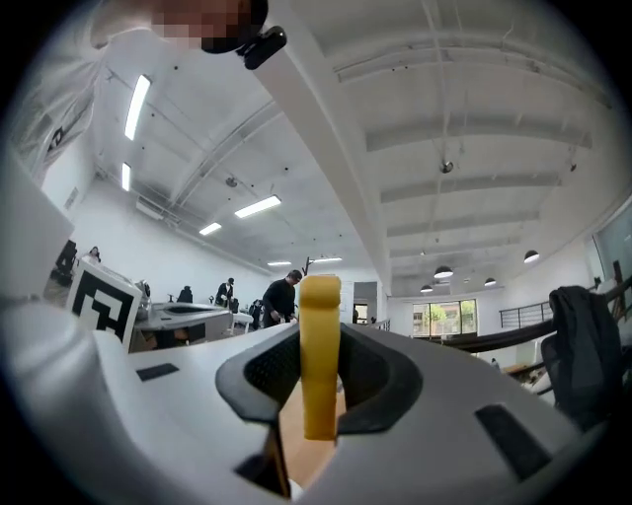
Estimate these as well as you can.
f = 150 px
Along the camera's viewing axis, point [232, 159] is 253 cm out.
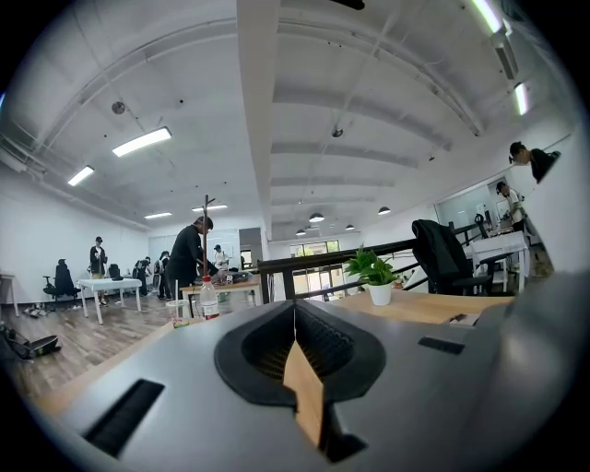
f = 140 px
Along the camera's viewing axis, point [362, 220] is 708 cm out.
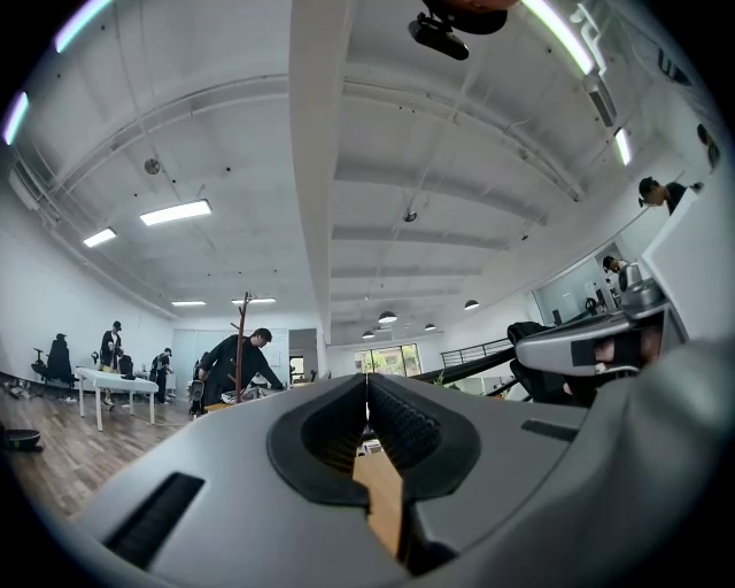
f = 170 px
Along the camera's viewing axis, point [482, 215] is 348 cm out.
